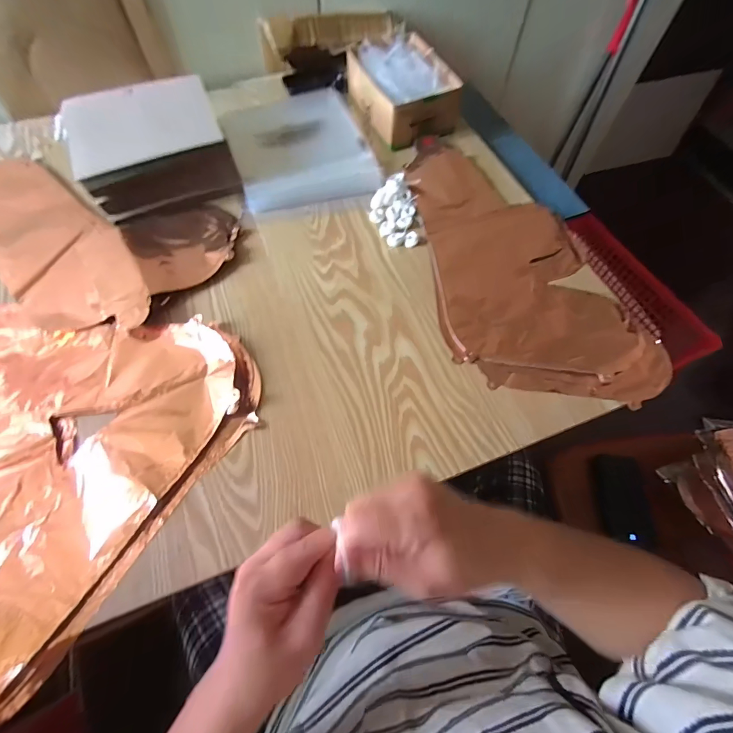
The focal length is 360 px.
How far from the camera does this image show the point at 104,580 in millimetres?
334

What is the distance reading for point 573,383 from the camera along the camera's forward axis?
415 mm

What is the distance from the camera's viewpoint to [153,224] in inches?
20.77

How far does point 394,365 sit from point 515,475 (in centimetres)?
32.5

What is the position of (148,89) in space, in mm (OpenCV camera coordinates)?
(-324, -412, 542)

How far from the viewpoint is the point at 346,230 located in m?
0.527

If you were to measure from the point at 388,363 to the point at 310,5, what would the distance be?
0.724 m

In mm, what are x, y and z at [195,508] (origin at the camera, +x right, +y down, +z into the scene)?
(-169, 141, 362)

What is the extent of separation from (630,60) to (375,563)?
1.563 m

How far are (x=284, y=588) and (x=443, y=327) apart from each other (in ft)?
1.060

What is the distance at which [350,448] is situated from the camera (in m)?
0.384

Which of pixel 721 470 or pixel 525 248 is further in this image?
pixel 721 470

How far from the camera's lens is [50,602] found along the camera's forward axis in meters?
0.325

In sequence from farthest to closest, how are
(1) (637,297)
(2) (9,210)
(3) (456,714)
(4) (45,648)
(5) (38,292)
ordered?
(1) (637,297)
(2) (9,210)
(5) (38,292)
(4) (45,648)
(3) (456,714)

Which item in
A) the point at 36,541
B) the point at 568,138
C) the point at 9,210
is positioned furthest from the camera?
the point at 568,138

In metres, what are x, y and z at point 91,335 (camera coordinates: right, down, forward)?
(-0.340, -0.038, 0.453)

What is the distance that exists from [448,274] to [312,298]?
18.2 cm

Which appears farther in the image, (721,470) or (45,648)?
(721,470)

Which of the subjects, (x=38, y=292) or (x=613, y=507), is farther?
(x=613, y=507)

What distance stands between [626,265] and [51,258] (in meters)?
1.113

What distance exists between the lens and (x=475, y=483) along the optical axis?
1.985 ft

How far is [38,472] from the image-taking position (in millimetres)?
373

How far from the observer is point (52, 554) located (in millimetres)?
343
